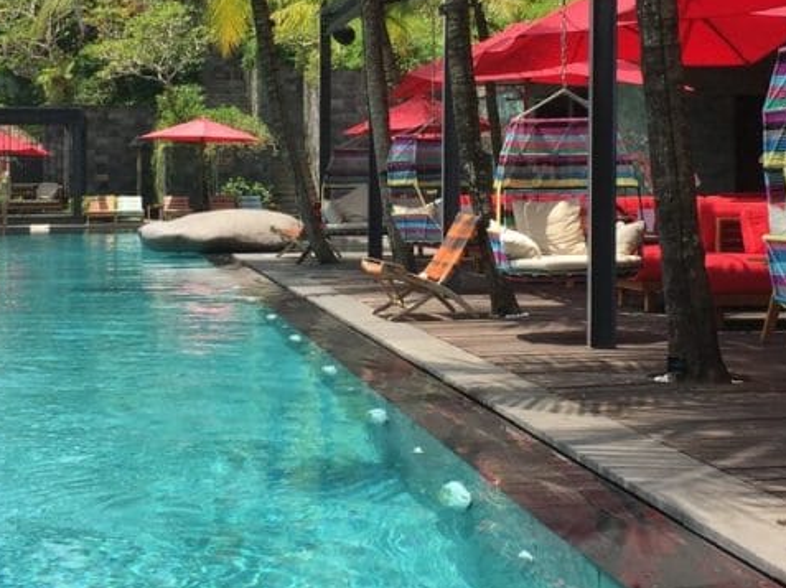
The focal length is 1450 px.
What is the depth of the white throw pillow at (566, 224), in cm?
1043.0
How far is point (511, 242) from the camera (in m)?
9.414
